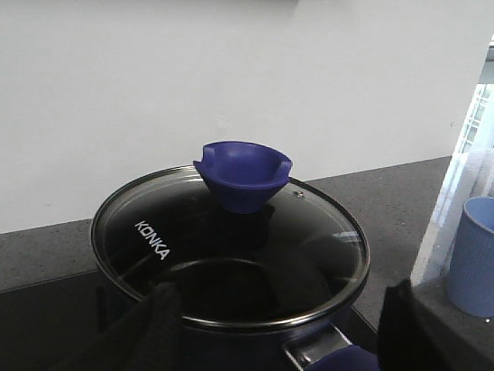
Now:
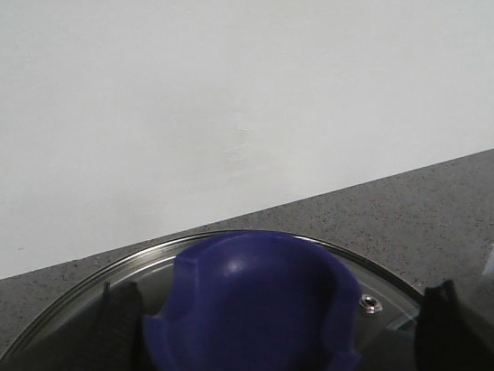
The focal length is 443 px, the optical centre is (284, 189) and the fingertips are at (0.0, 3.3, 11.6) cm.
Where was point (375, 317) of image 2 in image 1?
[300, 199]
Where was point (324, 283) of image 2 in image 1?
[274, 161]
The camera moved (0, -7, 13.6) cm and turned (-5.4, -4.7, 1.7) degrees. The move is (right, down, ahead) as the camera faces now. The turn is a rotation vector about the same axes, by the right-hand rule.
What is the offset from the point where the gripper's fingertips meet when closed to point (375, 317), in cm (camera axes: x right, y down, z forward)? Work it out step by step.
Same point in image 1: (300, 199)
Lens distortion: small
Without the rotation = (300, 199) rotated by (5.4, 4.7, -1.7) degrees = (336, 156)
Disparity in y = 156 - 317 = -161 px
Pixels from centre = 156 - 189 = -33 px
Depth = (focal length · move down - pixels from centre · move ahead) / disparity = (443 · (-7) - (-33) · 13.6) / (-161) = (-3101 - (-448.8)) / (-161) = -2652.2 / (-161) = 16.5 cm
Right of the camera = (x - centre x) · depth / focal length = (375 - 284) · 16.5 / 443 = 3.4 cm
Down from the camera = (y - centre y) · depth / focal length = (317 - 189) · 16.5 / 443 = 4.8 cm
From the fingertips = (right, down, depth) - fingertips = (3.4, 4.8, 16.5) - (0.0, 3.3, 11.6) = (3.4, 1.5, 4.9) cm
Would the fingertips close on that exact spot? no
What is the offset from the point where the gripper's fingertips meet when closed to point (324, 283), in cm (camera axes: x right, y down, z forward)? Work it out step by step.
Same point in image 1: (274, 161)
Lens distortion: small
Without the rotation = (274, 161) rotated by (5.4, 4.7, -1.7) degrees = (309, 118)
Disparity in y = 118 - 283 = -165 px
Pixels from centre = 118 - 189 = -71 px
Depth = (focal length · move down - pixels from centre · move ahead) / disparity = (443 · (-7) - (-71) · 13.6) / (-165) = (-3101 - (-965.6)) / (-165) = -2135.4 / (-165) = 12.9 cm
Right of the camera = (x - centre x) · depth / focal length = (324 - 284) · 12.9 / 443 = 1.2 cm
Down from the camera = (y - centre y) · depth / focal length = (283 - 189) · 12.9 / 443 = 2.7 cm
From the fingertips = (right, down, depth) - fingertips = (1.2, 2.7, 12.9) - (0.0, 3.3, 11.6) = (1.2, -0.6, 1.3) cm
Would the fingertips close on that exact spot? maybe
